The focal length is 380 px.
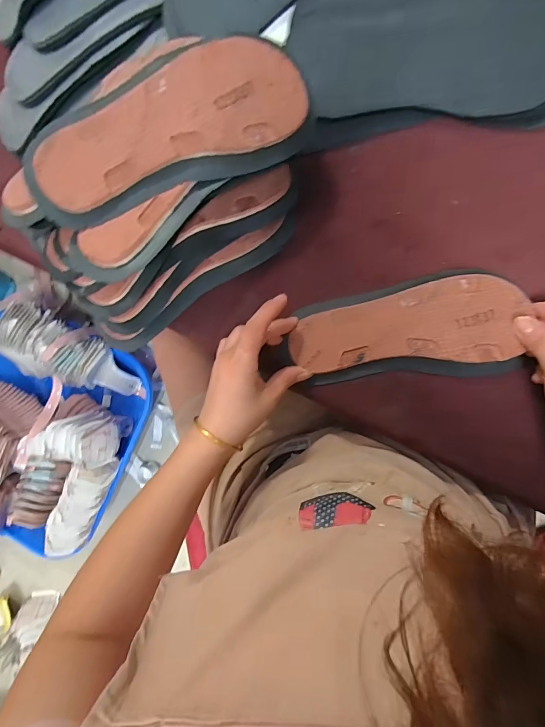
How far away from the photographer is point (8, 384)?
1.074m

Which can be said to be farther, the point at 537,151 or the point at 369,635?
the point at 537,151

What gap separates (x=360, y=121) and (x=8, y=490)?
3.774ft

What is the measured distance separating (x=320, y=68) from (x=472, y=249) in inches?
8.96

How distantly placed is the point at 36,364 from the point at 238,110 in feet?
2.980

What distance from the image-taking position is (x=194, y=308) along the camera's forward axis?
41.8 centimetres

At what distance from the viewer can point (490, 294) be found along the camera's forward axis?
356mm

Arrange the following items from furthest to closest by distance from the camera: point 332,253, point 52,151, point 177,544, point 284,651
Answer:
point 332,253 > point 177,544 > point 52,151 > point 284,651

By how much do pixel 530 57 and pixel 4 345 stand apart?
1.146 meters

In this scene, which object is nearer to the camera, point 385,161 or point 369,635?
point 369,635

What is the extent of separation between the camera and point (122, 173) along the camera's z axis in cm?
32.1

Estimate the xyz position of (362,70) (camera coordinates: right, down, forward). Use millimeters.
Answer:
(85, -277, 359)

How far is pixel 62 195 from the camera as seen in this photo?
31.7 cm

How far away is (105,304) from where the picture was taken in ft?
1.234

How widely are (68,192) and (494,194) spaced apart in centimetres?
39.6

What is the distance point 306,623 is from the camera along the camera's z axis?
187mm

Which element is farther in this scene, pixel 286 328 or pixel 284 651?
pixel 286 328

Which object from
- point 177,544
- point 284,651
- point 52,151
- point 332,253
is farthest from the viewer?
point 332,253

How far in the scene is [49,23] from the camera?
0.386 meters

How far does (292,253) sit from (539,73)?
275 mm

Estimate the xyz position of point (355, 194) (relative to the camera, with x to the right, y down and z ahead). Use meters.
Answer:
(0.085, -0.172, 0.386)

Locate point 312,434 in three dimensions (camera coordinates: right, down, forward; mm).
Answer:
(50, 90, 478)

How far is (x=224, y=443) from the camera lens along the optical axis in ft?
1.156
